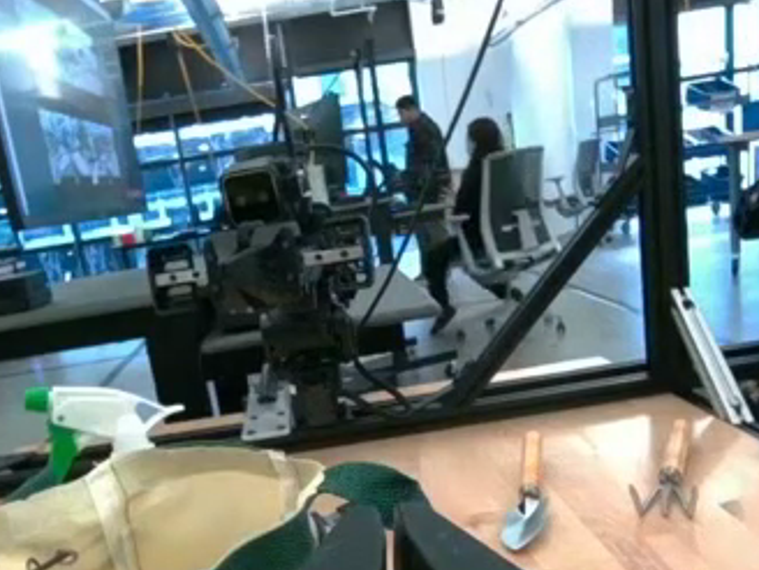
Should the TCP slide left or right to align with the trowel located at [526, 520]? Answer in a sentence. To grasp the trowel located at [526, 520], the jaws have to slide right.
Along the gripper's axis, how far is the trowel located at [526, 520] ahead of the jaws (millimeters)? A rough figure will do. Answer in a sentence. For the fingertips to be even with the trowel located at [526, 520], the arm must advance 368 millimetres.
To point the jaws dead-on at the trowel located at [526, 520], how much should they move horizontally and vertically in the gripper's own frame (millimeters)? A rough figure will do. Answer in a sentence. The in-plane displacement from the gripper axis to the trowel located at [526, 520] amounts to 140 millimetres to the right and 203 millimetres down.
